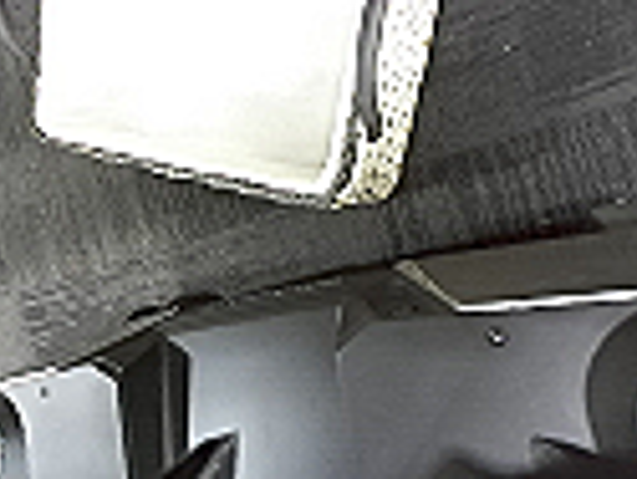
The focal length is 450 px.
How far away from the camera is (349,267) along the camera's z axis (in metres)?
0.544

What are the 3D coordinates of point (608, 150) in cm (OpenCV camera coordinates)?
(27.5, -8.4, 42.3)

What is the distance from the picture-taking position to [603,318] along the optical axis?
20.7 centimetres

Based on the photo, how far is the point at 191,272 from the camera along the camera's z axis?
64.2 cm

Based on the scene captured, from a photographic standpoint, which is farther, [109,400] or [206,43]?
[206,43]

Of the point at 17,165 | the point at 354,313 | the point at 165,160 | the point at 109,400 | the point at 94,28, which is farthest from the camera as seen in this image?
the point at 17,165

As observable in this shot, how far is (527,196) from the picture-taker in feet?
1.495

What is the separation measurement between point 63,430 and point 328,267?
12.54 inches

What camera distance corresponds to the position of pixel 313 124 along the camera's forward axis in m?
0.518

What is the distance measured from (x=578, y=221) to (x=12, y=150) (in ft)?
2.862

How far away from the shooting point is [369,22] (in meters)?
0.321

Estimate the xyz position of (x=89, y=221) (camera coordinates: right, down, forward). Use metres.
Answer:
(-0.371, -0.029, 0.716)

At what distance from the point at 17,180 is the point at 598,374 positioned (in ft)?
2.917

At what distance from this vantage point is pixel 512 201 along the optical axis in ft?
1.517

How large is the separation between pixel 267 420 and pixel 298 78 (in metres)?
0.375

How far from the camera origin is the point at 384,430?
0.821ft

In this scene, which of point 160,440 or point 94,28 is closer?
point 160,440

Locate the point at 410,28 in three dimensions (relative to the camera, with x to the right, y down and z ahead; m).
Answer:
(0.084, -0.193, 0.408)

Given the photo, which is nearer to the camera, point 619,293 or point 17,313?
point 619,293

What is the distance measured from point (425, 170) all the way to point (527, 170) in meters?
0.103

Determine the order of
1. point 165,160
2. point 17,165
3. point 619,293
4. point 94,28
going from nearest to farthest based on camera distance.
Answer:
point 619,293, point 165,160, point 94,28, point 17,165

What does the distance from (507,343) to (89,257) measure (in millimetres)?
686

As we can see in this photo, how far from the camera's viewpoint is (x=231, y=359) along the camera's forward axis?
0.349 metres
